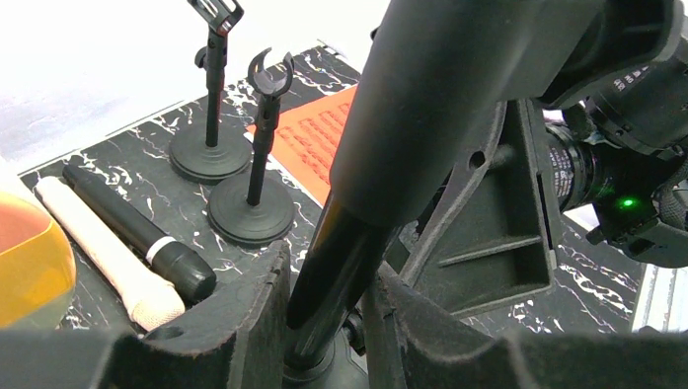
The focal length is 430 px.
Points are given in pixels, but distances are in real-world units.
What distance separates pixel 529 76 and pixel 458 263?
0.11 meters

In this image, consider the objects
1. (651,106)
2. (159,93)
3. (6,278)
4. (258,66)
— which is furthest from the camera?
(159,93)

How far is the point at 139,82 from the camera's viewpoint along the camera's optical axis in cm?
58.6

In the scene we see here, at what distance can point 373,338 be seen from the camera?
9.3 cm

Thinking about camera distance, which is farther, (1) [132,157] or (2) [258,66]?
(1) [132,157]

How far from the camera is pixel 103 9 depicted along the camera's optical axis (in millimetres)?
489

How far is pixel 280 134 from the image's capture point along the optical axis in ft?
2.18

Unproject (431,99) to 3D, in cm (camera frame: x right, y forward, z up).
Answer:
(1.5, 7.4, 1.6)

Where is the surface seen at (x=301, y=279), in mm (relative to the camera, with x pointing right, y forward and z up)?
(-12, 118, -24)

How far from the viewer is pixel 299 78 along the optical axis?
777 millimetres

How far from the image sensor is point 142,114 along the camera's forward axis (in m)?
0.61

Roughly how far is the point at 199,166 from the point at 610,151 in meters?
0.47

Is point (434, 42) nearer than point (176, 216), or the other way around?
point (434, 42)

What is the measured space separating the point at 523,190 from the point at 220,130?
20.19 inches

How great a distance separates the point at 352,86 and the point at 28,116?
51.5 centimetres

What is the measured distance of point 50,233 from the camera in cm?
28.7

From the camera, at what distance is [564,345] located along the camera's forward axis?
3.3 cm
